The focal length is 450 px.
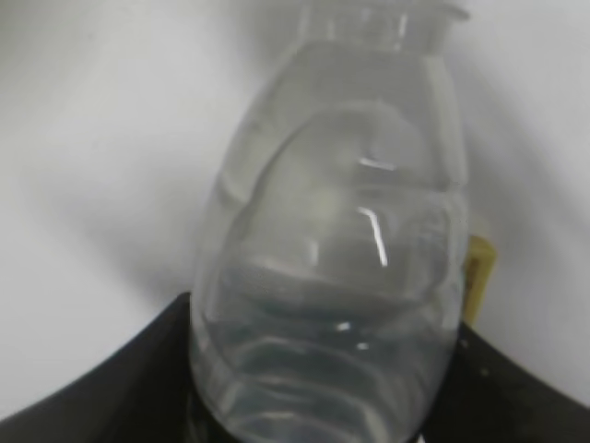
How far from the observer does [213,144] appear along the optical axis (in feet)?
0.409

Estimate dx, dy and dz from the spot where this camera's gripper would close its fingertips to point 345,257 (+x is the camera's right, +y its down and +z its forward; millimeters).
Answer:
(11, -21, 5)

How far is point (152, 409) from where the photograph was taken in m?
0.082

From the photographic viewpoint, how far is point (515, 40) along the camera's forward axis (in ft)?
0.373

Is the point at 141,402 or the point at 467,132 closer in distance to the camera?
the point at 141,402

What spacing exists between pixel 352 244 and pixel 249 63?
5.5 centimetres

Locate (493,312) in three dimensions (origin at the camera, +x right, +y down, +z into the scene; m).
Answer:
(0.061, 0.033, 0.140)

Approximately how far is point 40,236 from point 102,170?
30mm

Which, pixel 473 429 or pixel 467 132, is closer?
pixel 473 429

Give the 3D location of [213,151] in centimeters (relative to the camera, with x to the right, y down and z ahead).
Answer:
(-2.3, -1.5, 12.5)

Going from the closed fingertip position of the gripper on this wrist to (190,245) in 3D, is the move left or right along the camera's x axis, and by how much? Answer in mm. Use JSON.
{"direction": "left", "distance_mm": 34}

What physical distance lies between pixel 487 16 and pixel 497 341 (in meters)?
0.095

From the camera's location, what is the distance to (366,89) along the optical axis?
0.390 feet

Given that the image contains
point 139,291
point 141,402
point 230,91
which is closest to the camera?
point 141,402

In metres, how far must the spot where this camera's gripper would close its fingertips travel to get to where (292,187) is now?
0.040

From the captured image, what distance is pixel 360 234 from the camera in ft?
0.411

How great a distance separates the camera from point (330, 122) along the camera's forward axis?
121mm

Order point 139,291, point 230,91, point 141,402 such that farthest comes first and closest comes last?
point 139,291 → point 230,91 → point 141,402

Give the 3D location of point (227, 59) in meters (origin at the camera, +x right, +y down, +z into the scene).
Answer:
(-0.018, -0.037, 0.117)

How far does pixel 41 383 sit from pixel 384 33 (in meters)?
0.154

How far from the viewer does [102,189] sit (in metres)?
0.130

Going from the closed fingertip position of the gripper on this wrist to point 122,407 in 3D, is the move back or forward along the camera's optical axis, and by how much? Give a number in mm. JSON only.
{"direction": "back", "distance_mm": 50}

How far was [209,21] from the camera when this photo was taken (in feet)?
0.375

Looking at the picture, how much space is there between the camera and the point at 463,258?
5.01 inches

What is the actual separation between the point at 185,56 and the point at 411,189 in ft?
0.229

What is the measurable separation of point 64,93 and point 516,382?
0.405ft

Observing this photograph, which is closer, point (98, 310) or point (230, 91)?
point (230, 91)
